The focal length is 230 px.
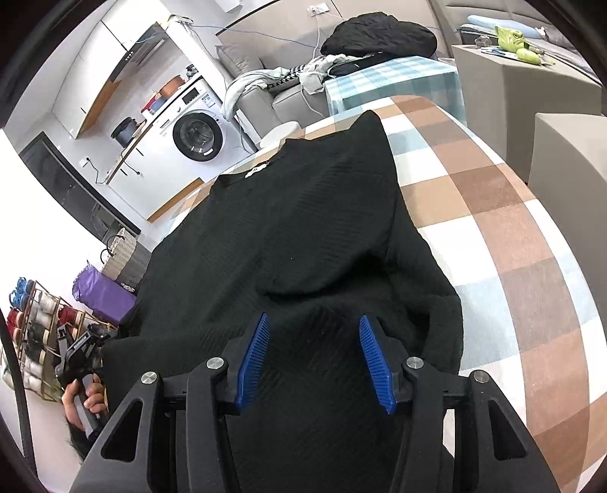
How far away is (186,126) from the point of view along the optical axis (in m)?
1.872

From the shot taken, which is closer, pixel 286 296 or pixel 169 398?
pixel 169 398

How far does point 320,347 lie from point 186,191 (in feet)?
10.152

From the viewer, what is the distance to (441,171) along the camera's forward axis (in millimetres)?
247

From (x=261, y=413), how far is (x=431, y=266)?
0.618ft

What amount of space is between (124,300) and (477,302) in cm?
215.9

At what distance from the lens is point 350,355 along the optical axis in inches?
6.49

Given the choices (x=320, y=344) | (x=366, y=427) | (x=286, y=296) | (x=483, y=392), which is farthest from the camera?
(x=286, y=296)

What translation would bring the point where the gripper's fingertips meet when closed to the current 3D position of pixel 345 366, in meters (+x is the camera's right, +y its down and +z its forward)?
(0.023, 0.040, 0.034)

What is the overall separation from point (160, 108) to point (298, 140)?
2491 millimetres

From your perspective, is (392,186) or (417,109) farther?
(417,109)

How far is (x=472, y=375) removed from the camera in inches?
2.71

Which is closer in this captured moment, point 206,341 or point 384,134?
point 206,341

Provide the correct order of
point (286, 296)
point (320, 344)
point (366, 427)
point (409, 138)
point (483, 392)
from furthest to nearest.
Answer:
point (409, 138)
point (286, 296)
point (320, 344)
point (366, 427)
point (483, 392)

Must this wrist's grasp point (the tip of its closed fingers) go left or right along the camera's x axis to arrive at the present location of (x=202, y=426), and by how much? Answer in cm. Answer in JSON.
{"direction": "left", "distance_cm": 3.4}

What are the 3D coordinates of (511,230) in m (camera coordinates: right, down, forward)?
(0.197, -0.034, 0.168)

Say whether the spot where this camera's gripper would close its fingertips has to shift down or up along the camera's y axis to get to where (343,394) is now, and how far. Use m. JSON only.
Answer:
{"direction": "down", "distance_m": 0.059}

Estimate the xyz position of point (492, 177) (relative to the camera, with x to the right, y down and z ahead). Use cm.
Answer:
(21.6, -10.6, 20.6)

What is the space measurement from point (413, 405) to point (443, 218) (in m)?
0.206

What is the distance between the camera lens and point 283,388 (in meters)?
0.174

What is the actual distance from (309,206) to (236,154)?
7.700 feet

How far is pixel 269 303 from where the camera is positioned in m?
0.243

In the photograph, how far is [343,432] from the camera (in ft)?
0.446

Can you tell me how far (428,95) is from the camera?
2.666 ft

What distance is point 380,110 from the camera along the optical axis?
0.411m

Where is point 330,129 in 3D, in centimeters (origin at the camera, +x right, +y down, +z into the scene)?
(3.7, -29.7, 45.0)

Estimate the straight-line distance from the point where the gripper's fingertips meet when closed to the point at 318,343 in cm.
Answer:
5.4
